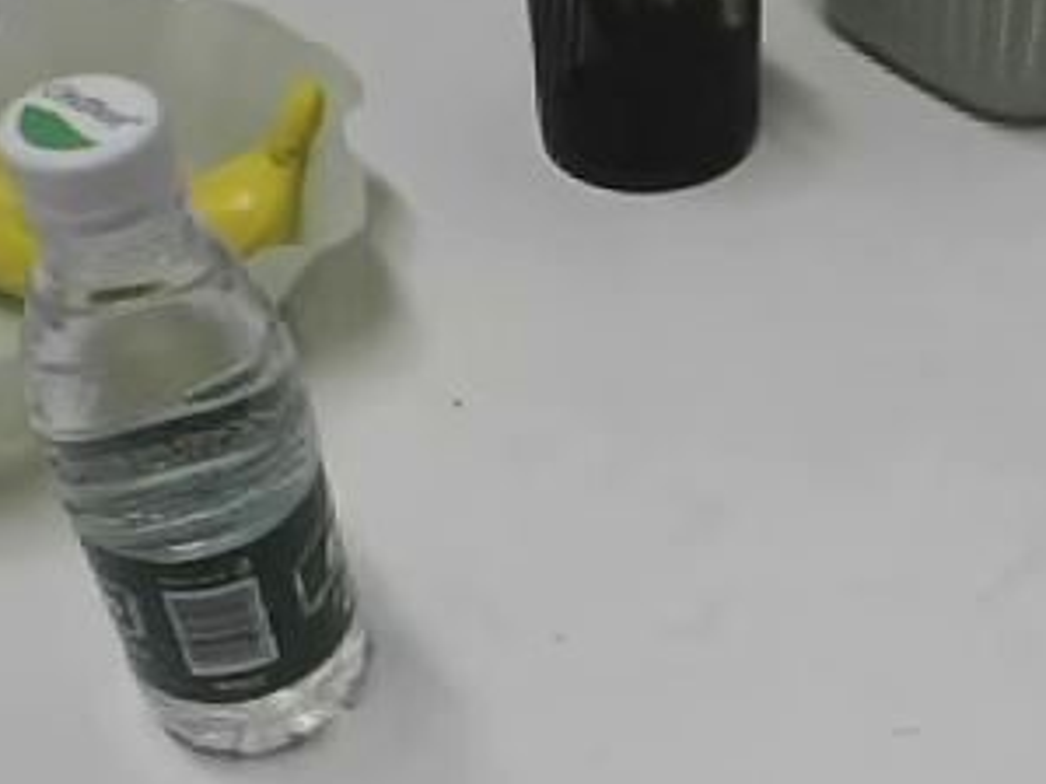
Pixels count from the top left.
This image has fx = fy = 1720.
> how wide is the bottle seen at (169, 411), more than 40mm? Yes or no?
Yes
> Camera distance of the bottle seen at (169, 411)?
Around 351mm
